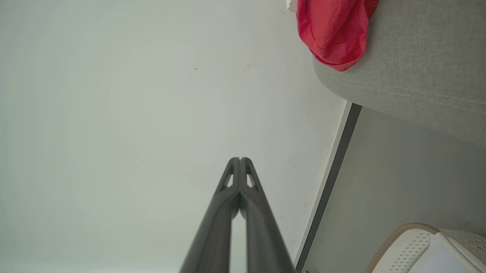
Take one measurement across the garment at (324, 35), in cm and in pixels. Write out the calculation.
Real span ≈ 8.1 cm
Endpoints: (299, 35), (366, 35)
Apparent span = 366 − 299 = 67 px
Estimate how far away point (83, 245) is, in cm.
83.9
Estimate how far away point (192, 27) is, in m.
0.54
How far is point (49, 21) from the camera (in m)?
0.50
